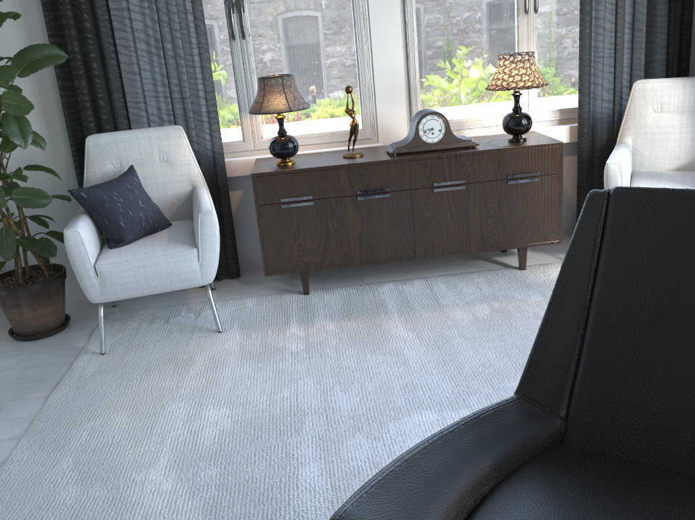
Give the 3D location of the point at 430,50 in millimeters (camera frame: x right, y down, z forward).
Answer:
(416, -1048, 3185)

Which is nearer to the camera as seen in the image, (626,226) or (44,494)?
(626,226)

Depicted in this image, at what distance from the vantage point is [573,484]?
116cm

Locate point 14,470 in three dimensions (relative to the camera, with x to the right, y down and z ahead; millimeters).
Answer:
(-988, 623, 1955)

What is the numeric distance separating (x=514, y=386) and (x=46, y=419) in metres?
1.56

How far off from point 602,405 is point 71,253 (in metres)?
2.02

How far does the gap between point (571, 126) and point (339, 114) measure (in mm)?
1188

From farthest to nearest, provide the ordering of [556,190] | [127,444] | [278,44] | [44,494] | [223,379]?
[278,44]
[556,190]
[223,379]
[127,444]
[44,494]

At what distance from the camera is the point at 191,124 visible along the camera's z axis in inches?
122

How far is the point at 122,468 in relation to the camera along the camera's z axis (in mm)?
1908

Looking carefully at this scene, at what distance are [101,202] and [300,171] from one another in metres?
0.83

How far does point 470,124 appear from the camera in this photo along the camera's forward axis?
130 inches

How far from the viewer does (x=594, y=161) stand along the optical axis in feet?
10.8

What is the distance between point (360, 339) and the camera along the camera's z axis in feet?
8.39

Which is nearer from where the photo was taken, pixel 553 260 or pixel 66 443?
pixel 66 443

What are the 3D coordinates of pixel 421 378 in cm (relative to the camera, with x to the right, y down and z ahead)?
(25, 40, 223)

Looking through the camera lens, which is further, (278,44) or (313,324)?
(278,44)

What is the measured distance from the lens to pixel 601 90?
3156 mm

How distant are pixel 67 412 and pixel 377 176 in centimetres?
153

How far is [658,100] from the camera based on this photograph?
3039mm

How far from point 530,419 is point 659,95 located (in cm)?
236

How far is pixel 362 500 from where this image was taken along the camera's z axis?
1041 mm

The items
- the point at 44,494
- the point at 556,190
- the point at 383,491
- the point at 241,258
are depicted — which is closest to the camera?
the point at 383,491
